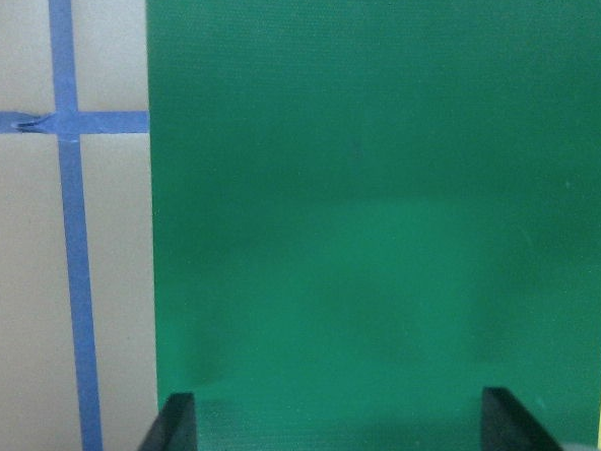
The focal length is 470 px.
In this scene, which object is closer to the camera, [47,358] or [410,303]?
[410,303]

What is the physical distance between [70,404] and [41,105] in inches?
5.63

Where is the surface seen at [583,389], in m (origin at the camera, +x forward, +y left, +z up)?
(0.156, -0.094, -0.055)

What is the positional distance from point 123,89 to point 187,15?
8.5 cm

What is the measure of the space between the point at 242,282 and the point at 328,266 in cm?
2.8

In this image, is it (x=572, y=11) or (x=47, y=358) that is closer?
(x=572, y=11)

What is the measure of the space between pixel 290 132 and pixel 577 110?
0.295 feet

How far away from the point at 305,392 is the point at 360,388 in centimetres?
1.8

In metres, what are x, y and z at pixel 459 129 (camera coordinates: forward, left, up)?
(0.148, -0.050, 0.030)

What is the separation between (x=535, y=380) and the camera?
156 millimetres

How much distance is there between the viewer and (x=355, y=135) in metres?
0.148

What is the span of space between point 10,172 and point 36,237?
3.2 centimetres

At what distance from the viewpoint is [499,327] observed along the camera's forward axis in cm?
15.4

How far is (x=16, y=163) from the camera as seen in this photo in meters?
0.218

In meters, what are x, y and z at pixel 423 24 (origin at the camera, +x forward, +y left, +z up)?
(0.145, -0.038, 0.061)

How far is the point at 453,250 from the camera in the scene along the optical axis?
0.151 m

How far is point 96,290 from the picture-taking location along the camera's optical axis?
8.79 inches

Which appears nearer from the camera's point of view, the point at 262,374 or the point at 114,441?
the point at 262,374

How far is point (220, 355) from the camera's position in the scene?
0.153m

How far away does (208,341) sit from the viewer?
0.501 feet

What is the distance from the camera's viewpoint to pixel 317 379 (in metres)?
0.155
